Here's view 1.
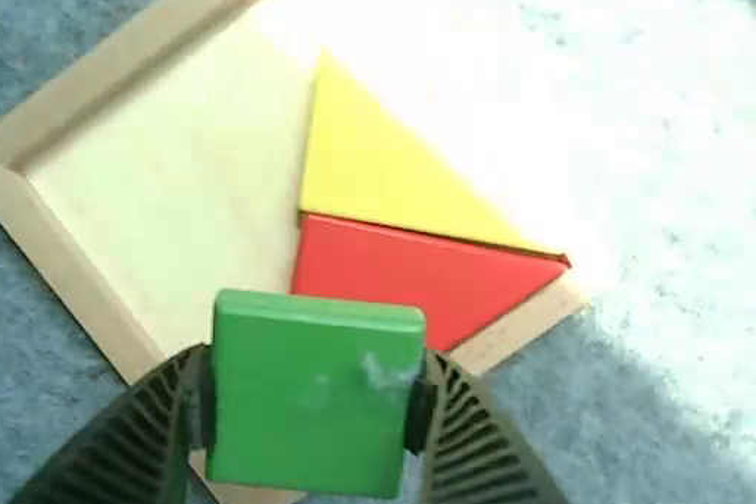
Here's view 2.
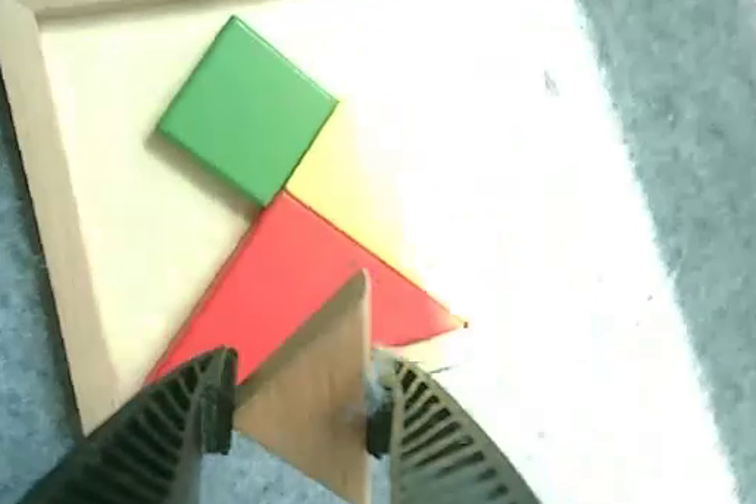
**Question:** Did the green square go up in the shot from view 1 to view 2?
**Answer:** yes

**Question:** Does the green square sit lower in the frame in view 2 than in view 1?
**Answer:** no

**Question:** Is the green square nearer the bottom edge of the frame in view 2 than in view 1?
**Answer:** no

